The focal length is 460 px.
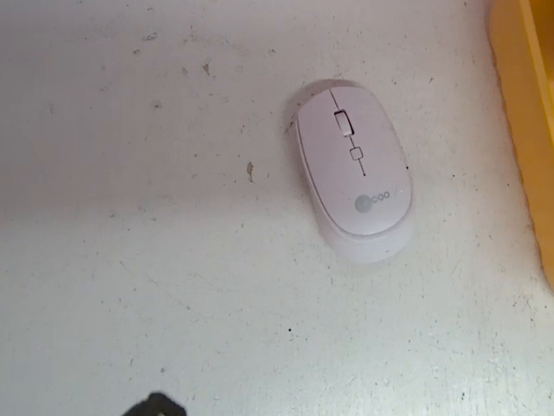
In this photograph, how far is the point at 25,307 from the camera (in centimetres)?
28.0

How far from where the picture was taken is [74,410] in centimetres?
27.6

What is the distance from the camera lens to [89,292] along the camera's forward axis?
0.279m

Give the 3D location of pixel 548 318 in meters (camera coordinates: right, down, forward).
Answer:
(0.176, 0.068, 0.272)

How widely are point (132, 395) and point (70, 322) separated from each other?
0.048 metres

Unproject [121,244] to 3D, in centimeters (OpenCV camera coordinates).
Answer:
(-8.0, 1.8, 28.0)

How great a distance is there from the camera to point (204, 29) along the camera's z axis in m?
0.288

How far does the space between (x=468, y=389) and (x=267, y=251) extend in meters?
0.146

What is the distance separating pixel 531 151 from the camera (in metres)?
0.247

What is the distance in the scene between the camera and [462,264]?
0.276m

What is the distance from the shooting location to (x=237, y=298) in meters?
0.278

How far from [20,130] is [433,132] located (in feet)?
0.775

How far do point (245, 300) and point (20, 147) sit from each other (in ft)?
0.472

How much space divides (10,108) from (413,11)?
24.1cm

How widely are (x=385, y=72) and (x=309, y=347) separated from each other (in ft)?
0.542

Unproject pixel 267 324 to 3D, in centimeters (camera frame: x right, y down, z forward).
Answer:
(-0.2, 6.2, 27.6)

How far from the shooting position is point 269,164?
0.282m

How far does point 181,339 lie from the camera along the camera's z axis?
277 mm
